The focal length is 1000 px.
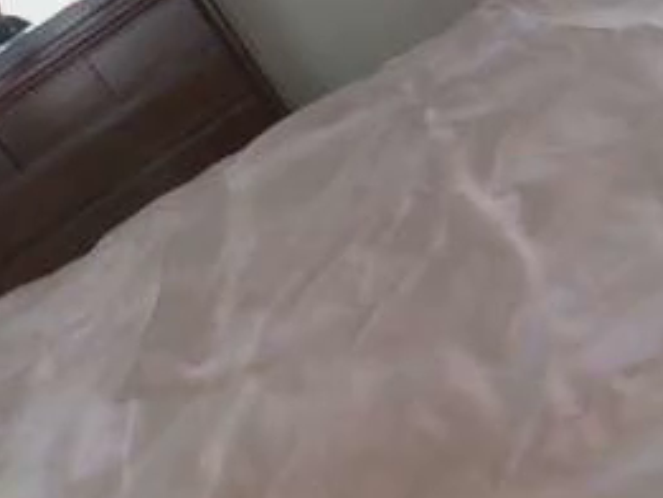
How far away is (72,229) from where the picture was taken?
10.236ft

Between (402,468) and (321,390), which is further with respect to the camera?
(321,390)

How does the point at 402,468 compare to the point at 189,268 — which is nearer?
the point at 402,468

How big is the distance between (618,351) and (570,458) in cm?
8.2

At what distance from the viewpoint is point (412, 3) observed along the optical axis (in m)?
3.47

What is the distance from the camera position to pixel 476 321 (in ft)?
2.23

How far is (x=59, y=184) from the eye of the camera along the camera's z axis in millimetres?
3077

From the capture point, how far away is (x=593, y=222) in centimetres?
68.7

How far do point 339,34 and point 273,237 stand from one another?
2.44m

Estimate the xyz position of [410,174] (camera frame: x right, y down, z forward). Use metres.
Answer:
(0.086, -0.079, 1.074)

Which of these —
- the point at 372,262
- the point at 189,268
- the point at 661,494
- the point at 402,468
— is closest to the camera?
the point at 661,494

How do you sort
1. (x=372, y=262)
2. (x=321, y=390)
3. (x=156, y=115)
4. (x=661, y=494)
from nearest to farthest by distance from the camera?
(x=661, y=494) < (x=321, y=390) < (x=372, y=262) < (x=156, y=115)

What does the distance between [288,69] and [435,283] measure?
110.40 inches

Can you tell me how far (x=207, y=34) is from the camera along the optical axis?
9.810ft

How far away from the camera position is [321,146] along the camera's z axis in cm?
138.3

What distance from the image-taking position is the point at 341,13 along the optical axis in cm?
346.0

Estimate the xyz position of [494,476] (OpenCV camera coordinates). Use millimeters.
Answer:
(91, 127, 543)

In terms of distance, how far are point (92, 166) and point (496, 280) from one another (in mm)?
2502

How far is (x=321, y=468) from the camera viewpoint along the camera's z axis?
0.65 m

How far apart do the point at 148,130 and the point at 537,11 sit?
188.7 centimetres

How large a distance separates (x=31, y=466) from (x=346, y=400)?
0.40 m

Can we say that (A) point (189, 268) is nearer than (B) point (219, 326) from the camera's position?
No

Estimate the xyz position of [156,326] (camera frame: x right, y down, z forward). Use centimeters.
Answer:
(-18.2, 8.4, 107.6)
